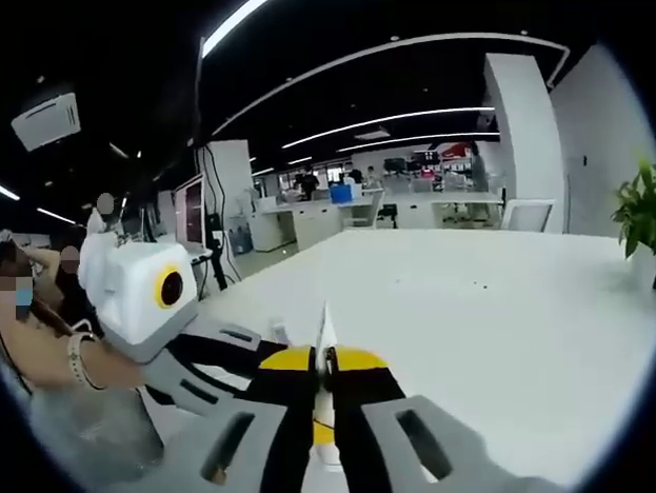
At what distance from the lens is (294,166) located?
5.197m

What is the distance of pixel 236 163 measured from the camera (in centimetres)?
419.0

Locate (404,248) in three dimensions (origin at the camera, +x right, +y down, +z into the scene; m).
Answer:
(0.284, 0.006, 0.785)

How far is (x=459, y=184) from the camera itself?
3966 millimetres

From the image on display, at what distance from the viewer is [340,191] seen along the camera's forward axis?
303.3 cm

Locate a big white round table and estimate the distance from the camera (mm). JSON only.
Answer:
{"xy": [497, 311], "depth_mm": 323}

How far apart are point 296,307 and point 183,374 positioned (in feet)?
1.315

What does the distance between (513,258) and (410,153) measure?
16.080 ft

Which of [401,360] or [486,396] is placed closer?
[486,396]

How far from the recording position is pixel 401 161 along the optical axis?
15.013 feet

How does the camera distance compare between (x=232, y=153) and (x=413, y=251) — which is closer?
(x=413, y=251)

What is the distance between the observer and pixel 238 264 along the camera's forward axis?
336.6 cm

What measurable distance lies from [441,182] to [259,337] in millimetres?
4888

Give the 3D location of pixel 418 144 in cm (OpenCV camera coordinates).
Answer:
(219.6, -246.2, 465.3)

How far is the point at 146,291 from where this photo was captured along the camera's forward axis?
9.1cm

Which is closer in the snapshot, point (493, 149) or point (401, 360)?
point (401, 360)

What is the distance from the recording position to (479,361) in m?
0.232

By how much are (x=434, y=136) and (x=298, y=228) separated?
403.5 cm
